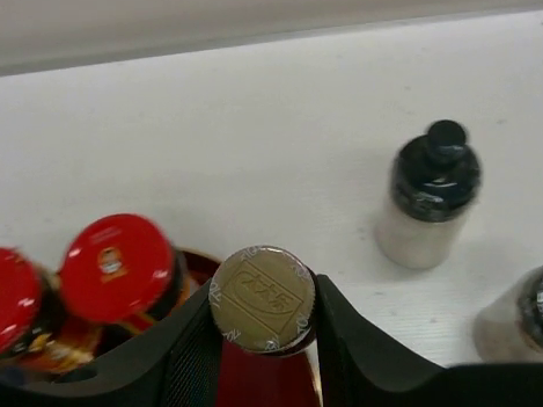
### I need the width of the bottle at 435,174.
Approximately 5.4 centimetres.

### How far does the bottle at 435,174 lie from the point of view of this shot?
Approximately 28.2 centimetres.

